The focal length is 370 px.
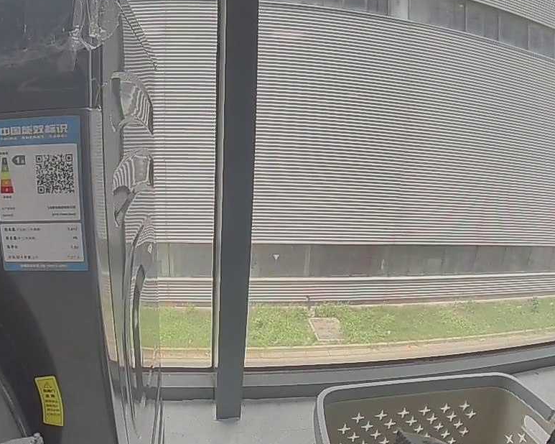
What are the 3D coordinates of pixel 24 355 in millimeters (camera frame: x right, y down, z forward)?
(-200, 106, 242)

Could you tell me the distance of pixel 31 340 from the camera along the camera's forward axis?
241mm

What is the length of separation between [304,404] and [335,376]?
0.430 feet

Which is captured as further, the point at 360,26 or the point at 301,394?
the point at 301,394

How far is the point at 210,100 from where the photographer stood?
84.7 centimetres

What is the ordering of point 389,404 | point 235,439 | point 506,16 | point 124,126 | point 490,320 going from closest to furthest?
point 124,126
point 389,404
point 235,439
point 506,16
point 490,320

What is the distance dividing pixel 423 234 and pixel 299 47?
60.9cm

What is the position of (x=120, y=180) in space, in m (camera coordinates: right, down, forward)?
(-0.140, -0.039, 0.316)

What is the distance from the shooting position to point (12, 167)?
0.213m

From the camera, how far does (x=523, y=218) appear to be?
1132 mm

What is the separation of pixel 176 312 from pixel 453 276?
836mm

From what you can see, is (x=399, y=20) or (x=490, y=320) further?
(x=490, y=320)

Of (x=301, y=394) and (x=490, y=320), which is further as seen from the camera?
(x=490, y=320)

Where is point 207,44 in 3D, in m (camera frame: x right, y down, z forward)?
(-0.153, -0.418, 0.820)

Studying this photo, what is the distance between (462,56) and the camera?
96.4cm

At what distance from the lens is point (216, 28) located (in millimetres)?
817

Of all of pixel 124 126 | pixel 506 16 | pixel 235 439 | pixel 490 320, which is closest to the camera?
pixel 124 126

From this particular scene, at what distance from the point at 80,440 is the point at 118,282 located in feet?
0.495

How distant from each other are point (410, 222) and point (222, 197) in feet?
1.842

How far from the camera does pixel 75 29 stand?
0.200 meters

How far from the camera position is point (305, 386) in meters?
1.012

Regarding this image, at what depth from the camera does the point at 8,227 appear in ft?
0.722

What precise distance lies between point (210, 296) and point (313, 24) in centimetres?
73.0
